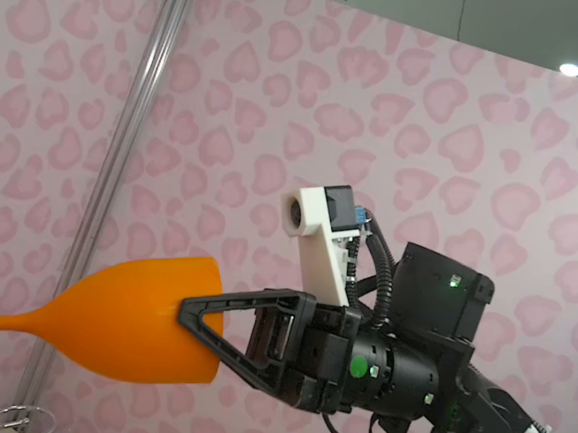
<question>What's the depth of the spot at (x=196, y=208) in this frame? Give it in millimeters.</question>
<answer>924 mm</answer>
<question>What's the depth of the spot at (x=529, y=328) in this frame? Give it in millimeters.</question>
<answer>737 mm</answer>
<question>What's the depth of the spot at (x=505, y=83) in this frame? Give it in millimeters.</question>
<answer>800 mm</answer>
<question>What's the depth of the spot at (x=393, y=101) in this frame? Give it in millimeters.</question>
<answer>850 mm</answer>
<question>What's the depth of the spot at (x=198, y=58) in this frame? Give it in millimeters.</question>
<answer>956 mm</answer>
<question>What's the depth of the spot at (x=46, y=63) in this frame? Give it in millimeters.</question>
<answer>779 mm</answer>
